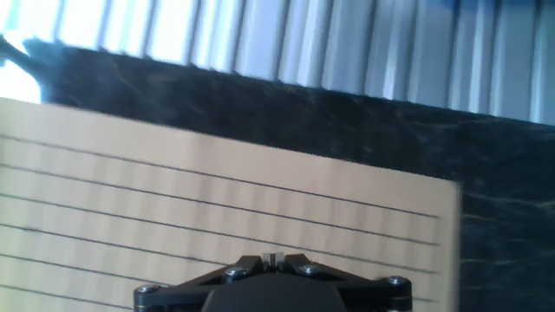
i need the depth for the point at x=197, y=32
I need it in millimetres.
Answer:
338mm.
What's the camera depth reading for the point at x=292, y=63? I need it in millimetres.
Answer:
338mm.
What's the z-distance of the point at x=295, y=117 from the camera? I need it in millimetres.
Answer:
332mm.
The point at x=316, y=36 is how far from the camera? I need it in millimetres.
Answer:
341mm.
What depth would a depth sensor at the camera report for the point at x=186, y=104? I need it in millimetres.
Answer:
327mm.
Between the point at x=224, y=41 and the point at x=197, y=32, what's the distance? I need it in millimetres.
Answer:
24mm.
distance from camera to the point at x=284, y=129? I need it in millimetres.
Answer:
330mm.
